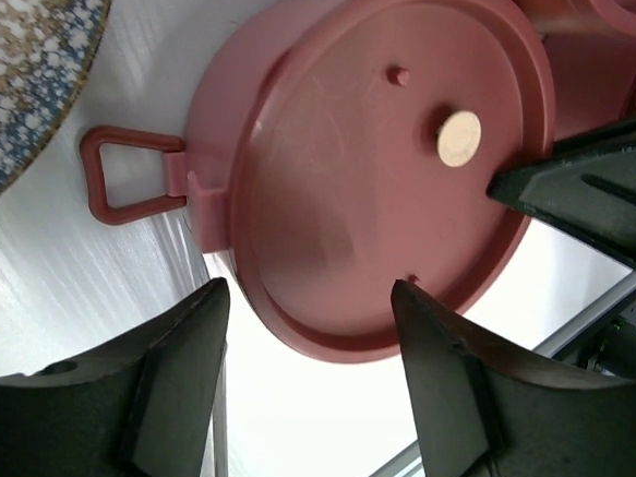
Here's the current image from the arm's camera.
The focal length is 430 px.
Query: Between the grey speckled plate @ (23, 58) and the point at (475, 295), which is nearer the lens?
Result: The grey speckled plate @ (23, 58)
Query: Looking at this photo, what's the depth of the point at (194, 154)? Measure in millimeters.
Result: 155 millimeters
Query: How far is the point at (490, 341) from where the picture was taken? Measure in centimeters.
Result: 9 centimeters
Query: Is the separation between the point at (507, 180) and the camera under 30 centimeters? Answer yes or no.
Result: Yes
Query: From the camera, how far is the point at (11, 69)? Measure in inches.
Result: 5 inches
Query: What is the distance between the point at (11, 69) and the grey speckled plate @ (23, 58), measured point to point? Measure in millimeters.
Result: 5 millimeters
